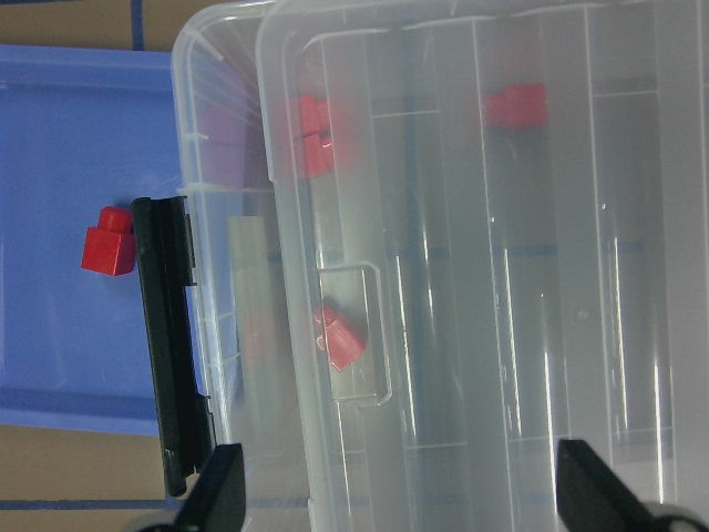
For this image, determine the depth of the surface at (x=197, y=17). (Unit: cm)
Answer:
~28.5 centimetres
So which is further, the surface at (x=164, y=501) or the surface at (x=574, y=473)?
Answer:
the surface at (x=164, y=501)
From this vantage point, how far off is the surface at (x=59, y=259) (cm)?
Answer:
~47.2 centimetres
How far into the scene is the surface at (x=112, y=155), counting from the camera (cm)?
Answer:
~46.1 centimetres
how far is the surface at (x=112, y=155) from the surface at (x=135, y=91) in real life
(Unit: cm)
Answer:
~6.1 centimetres
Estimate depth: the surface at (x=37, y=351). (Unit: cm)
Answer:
~48.0 centimetres
